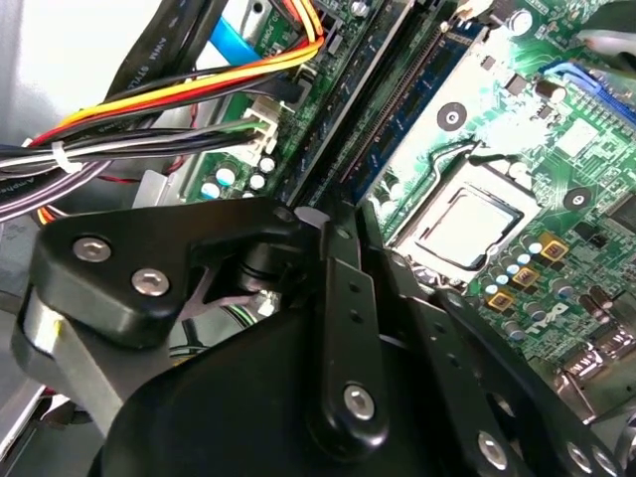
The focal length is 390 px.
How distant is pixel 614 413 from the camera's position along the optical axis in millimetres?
181

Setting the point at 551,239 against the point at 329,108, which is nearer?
the point at 329,108

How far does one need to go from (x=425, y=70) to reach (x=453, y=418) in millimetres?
122

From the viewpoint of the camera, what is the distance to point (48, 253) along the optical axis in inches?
2.67

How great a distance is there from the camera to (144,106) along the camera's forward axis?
104 millimetres

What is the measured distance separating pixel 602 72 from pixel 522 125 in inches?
1.44

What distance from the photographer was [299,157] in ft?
0.52

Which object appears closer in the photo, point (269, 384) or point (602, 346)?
point (269, 384)

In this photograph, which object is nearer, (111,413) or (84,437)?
(111,413)

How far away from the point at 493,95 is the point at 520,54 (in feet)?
0.05

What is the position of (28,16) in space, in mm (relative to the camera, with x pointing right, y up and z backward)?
(-114, 87, -154)

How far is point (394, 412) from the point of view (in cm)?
7.2

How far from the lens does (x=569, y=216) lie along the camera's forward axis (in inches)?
7.21

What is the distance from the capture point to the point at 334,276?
9.4 centimetres

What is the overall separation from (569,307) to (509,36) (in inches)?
5.94

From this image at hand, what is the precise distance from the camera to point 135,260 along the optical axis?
0.07 m

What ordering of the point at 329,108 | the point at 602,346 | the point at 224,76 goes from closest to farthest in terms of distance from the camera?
1. the point at 224,76
2. the point at 329,108
3. the point at 602,346

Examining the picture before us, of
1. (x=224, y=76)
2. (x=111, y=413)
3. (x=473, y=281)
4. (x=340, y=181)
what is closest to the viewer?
(x=111, y=413)

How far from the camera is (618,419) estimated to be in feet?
0.59

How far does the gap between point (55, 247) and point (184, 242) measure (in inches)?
0.95

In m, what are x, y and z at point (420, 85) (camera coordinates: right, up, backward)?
(0.039, 0.057, -0.148)

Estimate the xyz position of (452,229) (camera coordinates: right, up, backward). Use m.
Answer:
(0.062, 0.003, -0.180)

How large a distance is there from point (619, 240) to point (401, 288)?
0.15 metres
